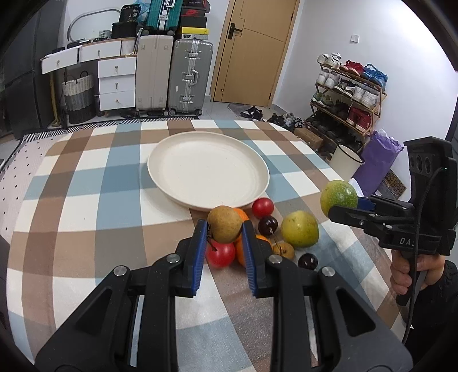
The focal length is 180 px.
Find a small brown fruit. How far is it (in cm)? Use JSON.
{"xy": [225, 221], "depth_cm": 11.7}
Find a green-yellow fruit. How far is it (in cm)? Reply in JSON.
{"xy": [337, 193], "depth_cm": 16.3}
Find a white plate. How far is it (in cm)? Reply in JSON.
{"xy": [204, 171], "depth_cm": 29.9}
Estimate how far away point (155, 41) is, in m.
1.039
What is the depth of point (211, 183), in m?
0.280
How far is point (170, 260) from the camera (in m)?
0.079
